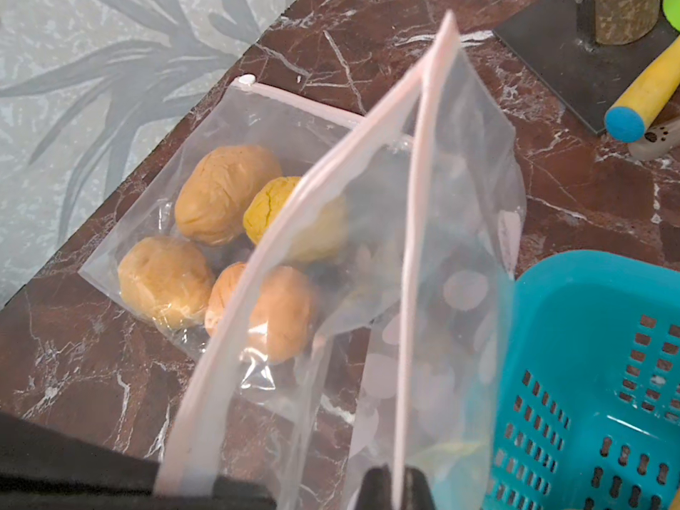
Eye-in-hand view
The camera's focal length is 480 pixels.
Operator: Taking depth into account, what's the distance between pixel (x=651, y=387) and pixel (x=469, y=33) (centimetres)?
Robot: 31.7 cm
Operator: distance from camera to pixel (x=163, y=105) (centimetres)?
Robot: 58.8 cm
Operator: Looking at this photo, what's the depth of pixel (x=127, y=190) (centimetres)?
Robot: 51.7 cm
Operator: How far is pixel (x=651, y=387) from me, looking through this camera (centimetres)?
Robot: 21.6 cm
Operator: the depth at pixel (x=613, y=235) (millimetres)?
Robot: 291 mm
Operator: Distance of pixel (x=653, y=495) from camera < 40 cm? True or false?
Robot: true
